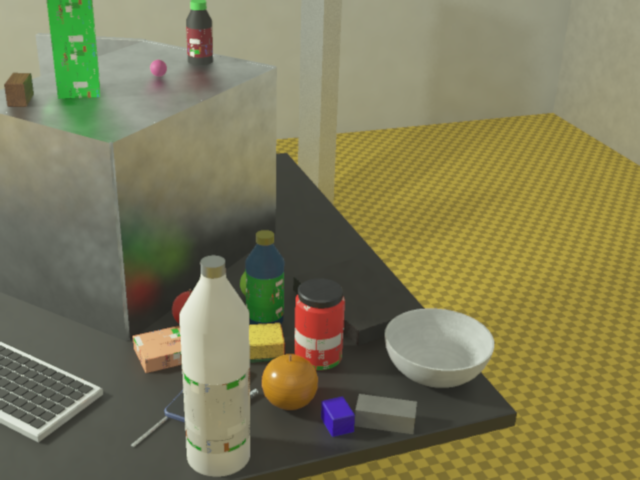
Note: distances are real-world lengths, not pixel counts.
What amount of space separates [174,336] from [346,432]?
343 mm

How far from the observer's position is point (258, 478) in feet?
3.929

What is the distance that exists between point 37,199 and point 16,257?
0.148 meters

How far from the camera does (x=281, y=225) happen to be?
185.2 centimetres

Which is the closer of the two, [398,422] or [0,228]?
[398,422]

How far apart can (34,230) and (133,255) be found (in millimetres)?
189

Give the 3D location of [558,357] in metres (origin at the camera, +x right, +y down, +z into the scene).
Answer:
(0.789, 0.389, 2.888)

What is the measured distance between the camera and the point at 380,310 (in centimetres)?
151.2

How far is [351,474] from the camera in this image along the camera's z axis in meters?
2.375

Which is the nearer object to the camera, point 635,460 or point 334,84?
point 635,460

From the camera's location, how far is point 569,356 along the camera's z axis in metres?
2.895

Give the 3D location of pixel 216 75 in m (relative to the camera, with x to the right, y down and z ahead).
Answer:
(-0.189, -0.301, 1.597)

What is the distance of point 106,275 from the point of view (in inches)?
55.80

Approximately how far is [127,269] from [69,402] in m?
0.233

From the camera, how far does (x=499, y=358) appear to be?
2873mm

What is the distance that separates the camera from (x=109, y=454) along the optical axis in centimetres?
121.9

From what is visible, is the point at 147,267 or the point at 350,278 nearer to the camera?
the point at 147,267

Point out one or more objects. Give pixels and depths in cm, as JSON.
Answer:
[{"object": "bowl", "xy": [438, 346], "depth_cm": 145.3}]
